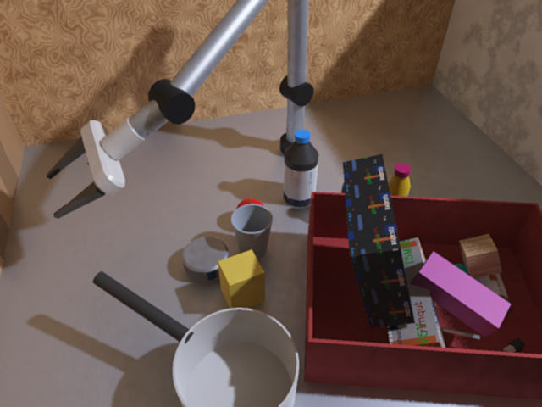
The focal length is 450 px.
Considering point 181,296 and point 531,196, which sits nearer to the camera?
point 181,296

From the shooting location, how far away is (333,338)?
73.3 cm

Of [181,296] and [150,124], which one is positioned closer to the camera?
[150,124]

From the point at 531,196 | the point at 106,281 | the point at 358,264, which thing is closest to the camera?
the point at 358,264

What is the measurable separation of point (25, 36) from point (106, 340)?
663mm

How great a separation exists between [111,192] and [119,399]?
0.310 meters

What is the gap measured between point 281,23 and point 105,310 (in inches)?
29.88

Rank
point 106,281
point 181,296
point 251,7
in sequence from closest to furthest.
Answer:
point 106,281, point 251,7, point 181,296

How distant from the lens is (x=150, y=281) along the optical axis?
819 millimetres

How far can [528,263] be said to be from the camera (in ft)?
2.648

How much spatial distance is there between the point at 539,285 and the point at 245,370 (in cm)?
51.7

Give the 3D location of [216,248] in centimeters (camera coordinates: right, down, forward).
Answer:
(-10.1, 8.2, 83.1)

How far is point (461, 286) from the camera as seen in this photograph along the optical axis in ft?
2.201

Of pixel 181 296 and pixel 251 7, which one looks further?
pixel 181 296

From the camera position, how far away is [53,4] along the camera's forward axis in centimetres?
92.4

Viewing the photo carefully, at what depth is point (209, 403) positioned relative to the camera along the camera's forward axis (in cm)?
65.7

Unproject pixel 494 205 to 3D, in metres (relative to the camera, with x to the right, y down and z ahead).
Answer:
(0.398, 0.004, 0.800)

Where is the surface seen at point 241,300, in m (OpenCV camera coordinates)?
(-0.049, 0.163, 0.756)

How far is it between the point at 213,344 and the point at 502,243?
0.578m

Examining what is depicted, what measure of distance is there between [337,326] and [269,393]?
0.160m

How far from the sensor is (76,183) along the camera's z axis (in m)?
1.016

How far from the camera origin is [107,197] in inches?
38.62

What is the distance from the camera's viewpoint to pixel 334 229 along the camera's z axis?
87.4 cm
